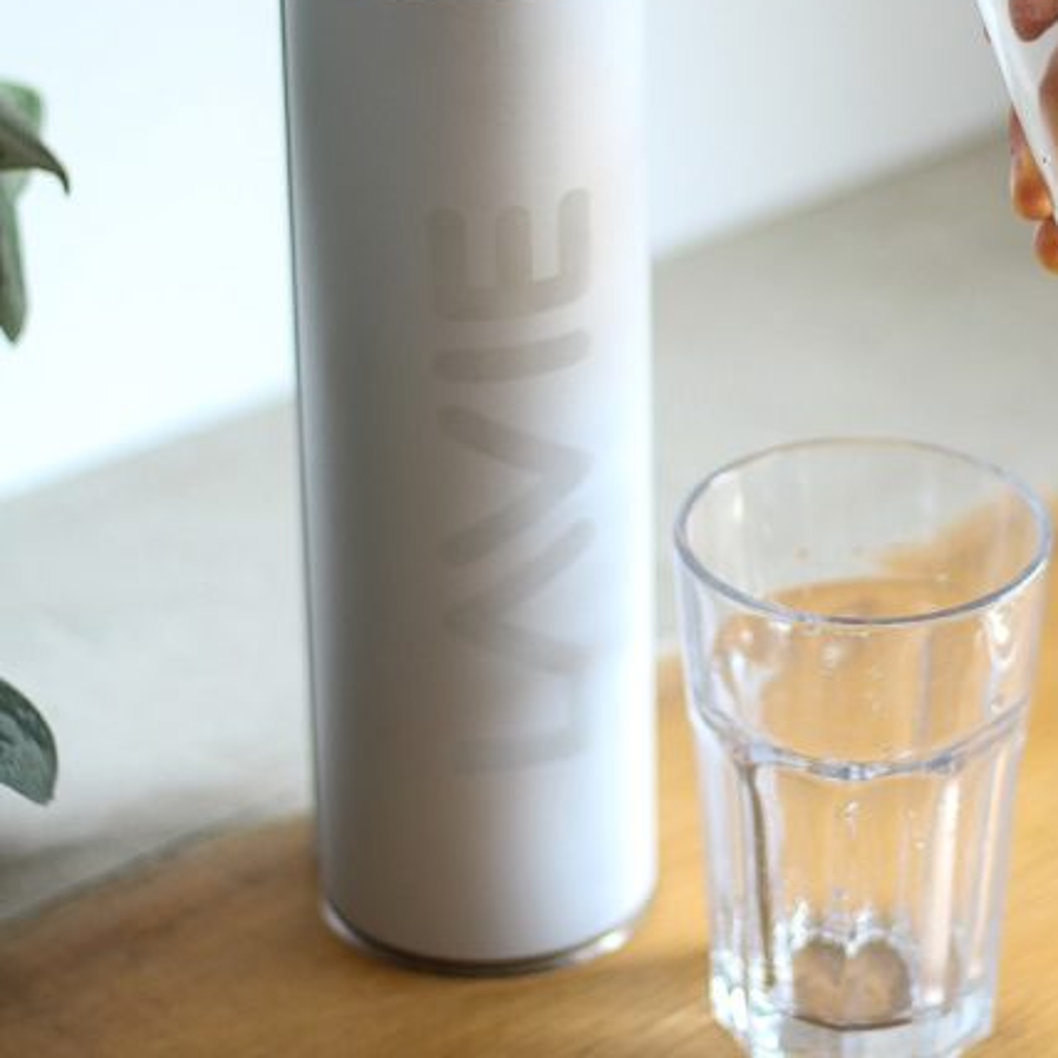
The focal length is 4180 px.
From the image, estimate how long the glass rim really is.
roughly 9.3 centimeters
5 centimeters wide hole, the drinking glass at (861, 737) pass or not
no
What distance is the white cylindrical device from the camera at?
roughly 103.3 centimeters
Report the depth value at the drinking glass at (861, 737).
roughly 106.7 centimeters
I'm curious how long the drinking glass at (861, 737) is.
roughly 15.6 centimeters
